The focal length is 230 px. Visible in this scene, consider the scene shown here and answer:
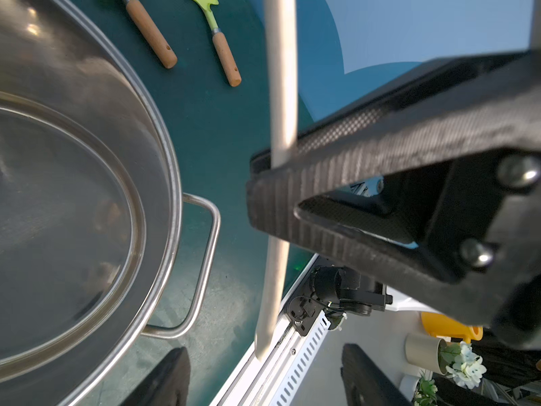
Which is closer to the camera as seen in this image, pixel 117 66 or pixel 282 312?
pixel 117 66

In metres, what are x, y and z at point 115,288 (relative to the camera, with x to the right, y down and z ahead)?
(-0.183, 0.095, 0.259)

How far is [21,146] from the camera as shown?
0.234 metres

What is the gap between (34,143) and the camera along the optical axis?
241mm

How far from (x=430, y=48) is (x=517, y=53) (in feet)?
1.542

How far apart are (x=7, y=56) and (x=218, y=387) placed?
0.400 meters

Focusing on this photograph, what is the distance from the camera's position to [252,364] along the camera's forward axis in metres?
0.345

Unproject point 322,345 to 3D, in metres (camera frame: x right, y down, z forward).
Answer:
(0.101, 0.262, 0.434)

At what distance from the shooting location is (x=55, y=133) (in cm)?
25.3

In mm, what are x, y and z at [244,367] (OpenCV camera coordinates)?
(-40, 238, 339)

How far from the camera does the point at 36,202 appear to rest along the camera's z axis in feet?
0.767

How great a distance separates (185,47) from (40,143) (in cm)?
24.5

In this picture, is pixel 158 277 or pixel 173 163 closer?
pixel 158 277

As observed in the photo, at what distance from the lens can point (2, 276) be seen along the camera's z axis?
0.688 ft

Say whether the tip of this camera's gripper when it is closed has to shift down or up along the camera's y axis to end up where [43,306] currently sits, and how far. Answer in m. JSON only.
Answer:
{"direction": "down", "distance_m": 0.043}

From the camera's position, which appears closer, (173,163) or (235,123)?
(173,163)

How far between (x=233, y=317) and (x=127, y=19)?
434 millimetres

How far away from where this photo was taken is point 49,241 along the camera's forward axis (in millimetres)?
234

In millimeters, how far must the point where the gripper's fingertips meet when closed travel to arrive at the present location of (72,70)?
232

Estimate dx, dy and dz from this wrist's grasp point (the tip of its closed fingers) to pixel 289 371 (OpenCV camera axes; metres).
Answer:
(0.034, 0.218, 0.286)

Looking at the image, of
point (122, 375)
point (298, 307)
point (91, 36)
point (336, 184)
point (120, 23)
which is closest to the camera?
point (336, 184)

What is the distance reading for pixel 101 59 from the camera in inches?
6.23

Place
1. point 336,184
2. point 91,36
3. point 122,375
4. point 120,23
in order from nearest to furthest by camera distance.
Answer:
point 336,184
point 91,36
point 122,375
point 120,23

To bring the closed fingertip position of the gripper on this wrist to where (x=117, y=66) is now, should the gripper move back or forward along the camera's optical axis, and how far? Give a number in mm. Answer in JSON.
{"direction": "forward", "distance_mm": 64}

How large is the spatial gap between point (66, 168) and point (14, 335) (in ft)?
0.530

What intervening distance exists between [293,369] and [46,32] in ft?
1.579

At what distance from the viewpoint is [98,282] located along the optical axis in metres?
0.253
